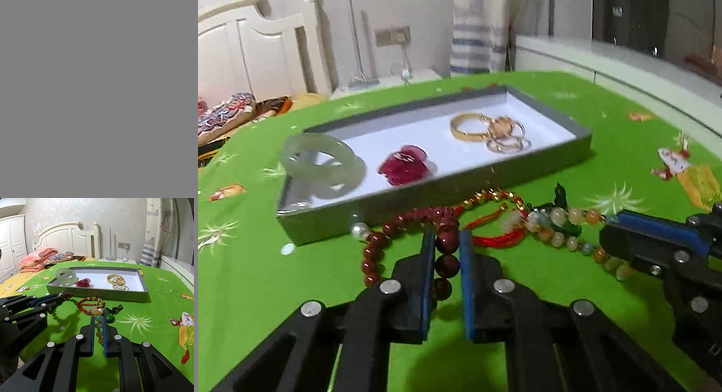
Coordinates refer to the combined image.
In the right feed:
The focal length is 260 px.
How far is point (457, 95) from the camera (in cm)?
34.2
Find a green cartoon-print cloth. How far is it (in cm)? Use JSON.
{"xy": [239, 275], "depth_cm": 14.8}
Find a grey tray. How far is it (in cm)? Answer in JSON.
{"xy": [449, 187], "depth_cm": 19.6}
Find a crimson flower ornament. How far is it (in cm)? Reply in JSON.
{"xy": [407, 164], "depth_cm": 22.0}
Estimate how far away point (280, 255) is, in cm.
17.1
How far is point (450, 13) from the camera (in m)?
1.157
